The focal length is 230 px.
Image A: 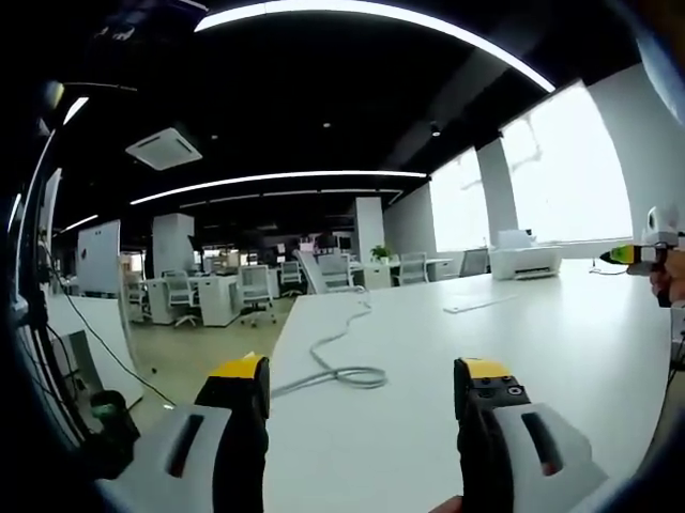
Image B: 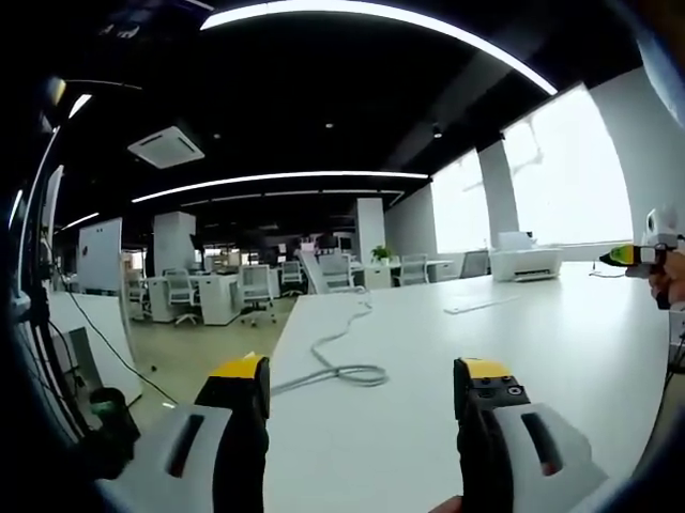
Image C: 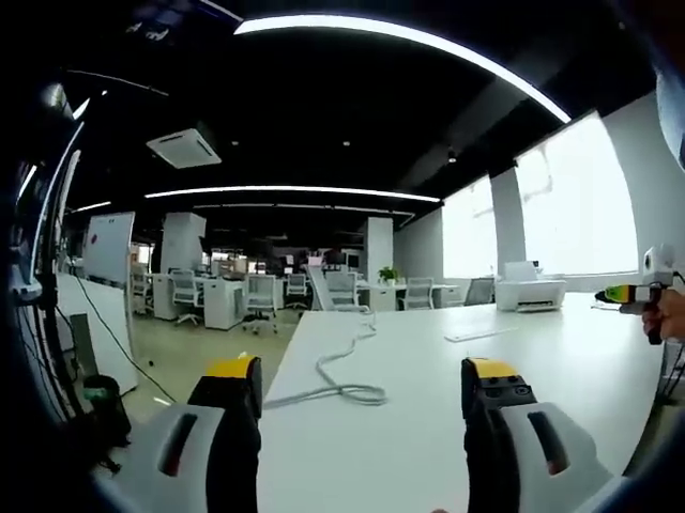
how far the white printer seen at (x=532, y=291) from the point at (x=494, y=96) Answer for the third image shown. around 210.6 cm
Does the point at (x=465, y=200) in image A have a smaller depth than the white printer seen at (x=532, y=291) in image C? no
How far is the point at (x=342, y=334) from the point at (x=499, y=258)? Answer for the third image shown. around 323.9 cm
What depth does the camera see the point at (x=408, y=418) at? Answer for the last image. around 23.0 cm
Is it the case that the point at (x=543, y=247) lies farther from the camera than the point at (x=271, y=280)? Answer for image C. no
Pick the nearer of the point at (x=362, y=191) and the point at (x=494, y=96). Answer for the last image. the point at (x=494, y=96)
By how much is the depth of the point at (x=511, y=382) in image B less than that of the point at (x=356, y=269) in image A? 326.7 cm
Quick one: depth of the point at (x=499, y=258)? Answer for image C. around 301.1 cm
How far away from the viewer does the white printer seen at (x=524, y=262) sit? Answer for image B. around 92.5 cm
